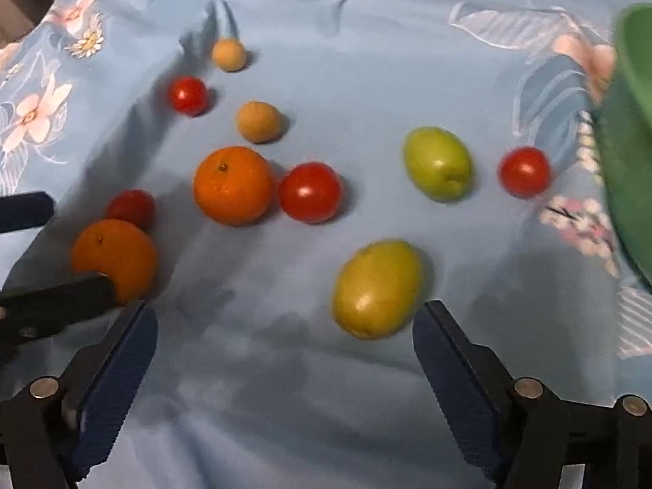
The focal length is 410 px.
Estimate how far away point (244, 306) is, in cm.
19.0
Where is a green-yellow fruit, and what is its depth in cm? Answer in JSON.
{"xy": [380, 282], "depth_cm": 15.4}
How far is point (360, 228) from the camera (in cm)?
20.5
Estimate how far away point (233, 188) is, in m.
0.198
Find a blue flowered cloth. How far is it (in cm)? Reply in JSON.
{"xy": [285, 461], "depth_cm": 13.3}
